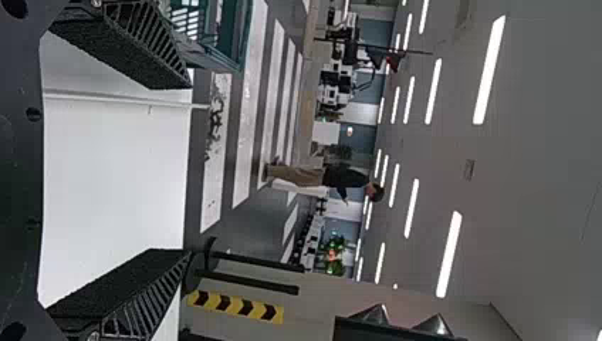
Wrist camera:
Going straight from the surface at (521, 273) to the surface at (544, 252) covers 32.5 centimetres.
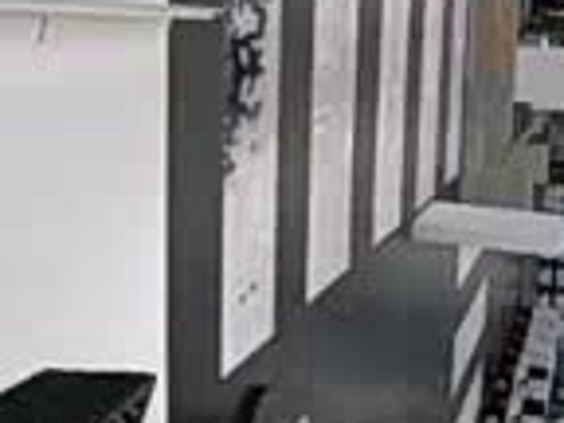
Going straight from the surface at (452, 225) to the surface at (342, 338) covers 149.2 centimetres.
